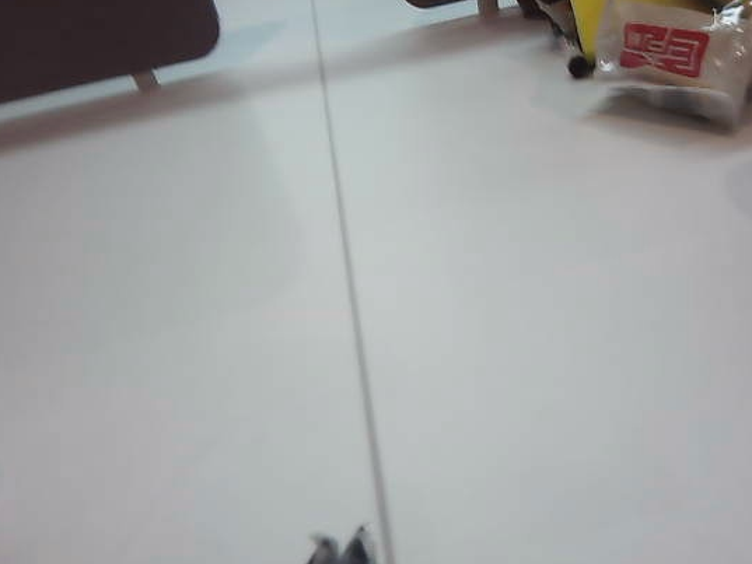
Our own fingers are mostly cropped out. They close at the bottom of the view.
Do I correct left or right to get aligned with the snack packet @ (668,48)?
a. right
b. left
a
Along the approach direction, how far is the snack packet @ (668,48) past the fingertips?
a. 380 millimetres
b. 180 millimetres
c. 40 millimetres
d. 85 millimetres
a
